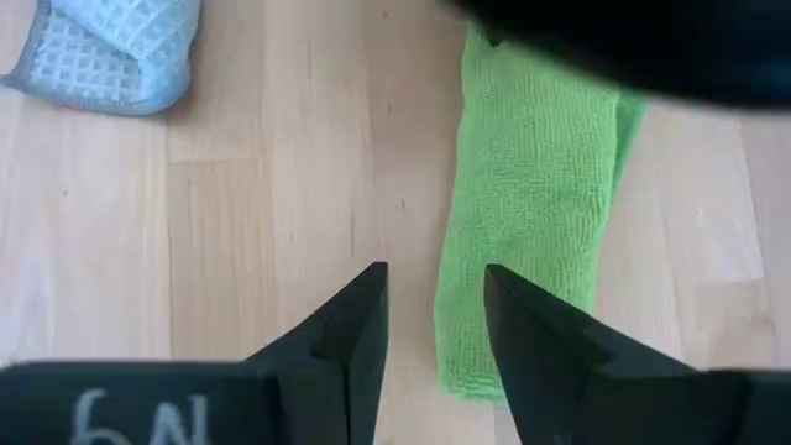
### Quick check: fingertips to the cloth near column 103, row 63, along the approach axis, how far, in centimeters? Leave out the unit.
8.9

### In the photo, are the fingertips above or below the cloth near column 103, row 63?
below

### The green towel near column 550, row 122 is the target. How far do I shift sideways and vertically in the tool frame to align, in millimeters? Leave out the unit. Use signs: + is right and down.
[57, -36]

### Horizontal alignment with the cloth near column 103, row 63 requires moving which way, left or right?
left

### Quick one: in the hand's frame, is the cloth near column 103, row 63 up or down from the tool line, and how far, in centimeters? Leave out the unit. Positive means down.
-6.0

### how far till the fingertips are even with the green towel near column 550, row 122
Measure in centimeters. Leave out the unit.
8.3

